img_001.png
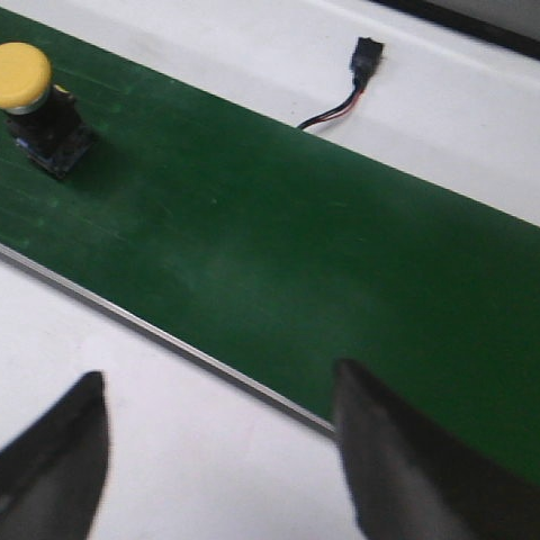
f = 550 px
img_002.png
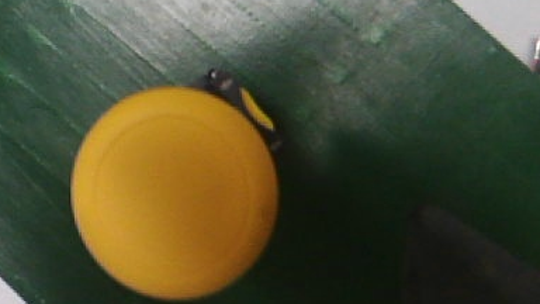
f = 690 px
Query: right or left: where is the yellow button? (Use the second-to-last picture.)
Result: left
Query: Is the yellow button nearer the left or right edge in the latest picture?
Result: left
